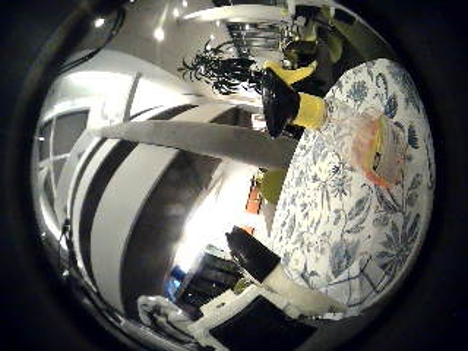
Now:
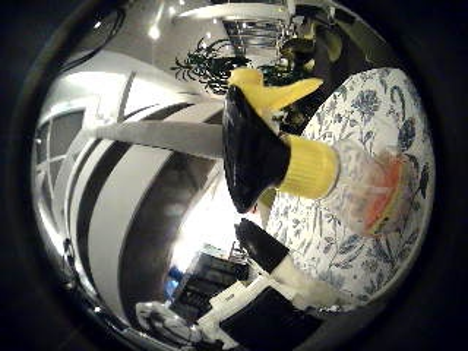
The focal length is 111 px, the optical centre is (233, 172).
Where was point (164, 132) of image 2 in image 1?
[171, 131]
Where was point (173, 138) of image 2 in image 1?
[180, 136]
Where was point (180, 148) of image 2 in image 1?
[187, 146]
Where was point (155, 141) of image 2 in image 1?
[162, 139]
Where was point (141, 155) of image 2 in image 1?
[146, 155]
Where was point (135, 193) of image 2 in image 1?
[140, 191]
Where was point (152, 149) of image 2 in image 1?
[158, 148]
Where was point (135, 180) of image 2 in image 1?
[140, 178]
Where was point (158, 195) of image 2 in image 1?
[163, 193]
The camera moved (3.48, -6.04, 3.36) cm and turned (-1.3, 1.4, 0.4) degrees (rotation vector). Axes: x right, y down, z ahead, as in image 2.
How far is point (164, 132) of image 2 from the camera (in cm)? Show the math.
Same point in image 1: (171, 131)
Lens distortion: too large to triangulate
Estimated depth ≈ 177.2 cm
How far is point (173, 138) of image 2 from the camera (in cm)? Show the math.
Same point in image 1: (180, 136)
Lens distortion: too large to triangulate
Estimated depth ≈ 176.0 cm
